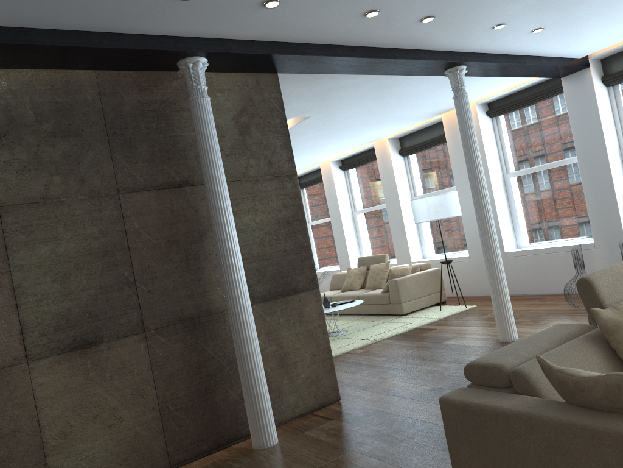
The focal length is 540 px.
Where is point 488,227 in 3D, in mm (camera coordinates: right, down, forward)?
(1830, -66, 5587)

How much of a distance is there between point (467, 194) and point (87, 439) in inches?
267

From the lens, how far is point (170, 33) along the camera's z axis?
372cm

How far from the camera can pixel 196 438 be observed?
395cm

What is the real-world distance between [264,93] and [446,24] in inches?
65.2

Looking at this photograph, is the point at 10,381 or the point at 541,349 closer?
the point at 541,349

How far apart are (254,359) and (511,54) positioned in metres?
4.36

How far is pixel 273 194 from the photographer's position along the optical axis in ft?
14.9

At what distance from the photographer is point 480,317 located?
23.2 feet

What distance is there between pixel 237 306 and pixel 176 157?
1.23 metres

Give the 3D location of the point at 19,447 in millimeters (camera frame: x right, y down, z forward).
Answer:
(-1812, 1322, 3344)

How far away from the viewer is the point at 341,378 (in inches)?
214

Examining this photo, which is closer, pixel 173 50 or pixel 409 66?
pixel 173 50

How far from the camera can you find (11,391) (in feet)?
11.0

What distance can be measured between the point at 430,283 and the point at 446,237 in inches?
53.9

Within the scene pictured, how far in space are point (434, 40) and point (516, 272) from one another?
14.6ft

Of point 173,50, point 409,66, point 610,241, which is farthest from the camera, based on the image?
point 610,241

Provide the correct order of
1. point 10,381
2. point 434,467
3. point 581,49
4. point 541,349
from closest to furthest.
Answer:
1. point 541,349
2. point 434,467
3. point 10,381
4. point 581,49

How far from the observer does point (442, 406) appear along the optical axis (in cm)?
249

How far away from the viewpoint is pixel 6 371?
3356 mm

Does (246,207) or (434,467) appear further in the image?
(246,207)

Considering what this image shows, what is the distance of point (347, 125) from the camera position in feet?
26.4

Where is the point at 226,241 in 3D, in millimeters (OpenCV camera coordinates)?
(-621, 51, 3949)
